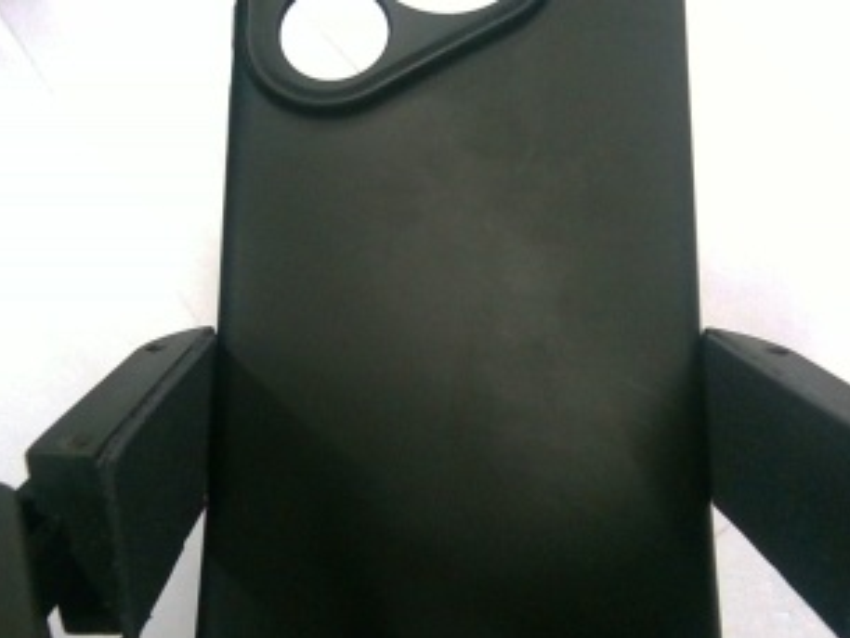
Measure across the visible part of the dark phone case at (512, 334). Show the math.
True size ≈ 6.5 cm
Endpoints: (221, 334), (695, 334)
Size in the image = 695 - 221 = 474 px
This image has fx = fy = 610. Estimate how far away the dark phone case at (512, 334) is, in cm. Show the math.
Distance = focal length × true size / size in the image = 610 × 6.5 / 474 = 8.4 cm
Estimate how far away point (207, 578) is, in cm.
8.1
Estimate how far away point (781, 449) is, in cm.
7.1
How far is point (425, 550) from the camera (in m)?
0.080
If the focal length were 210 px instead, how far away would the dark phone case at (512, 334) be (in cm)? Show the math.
Distance = focal length × true size / size in the image = 210 × 6.5 / 474 = 2.9 cm
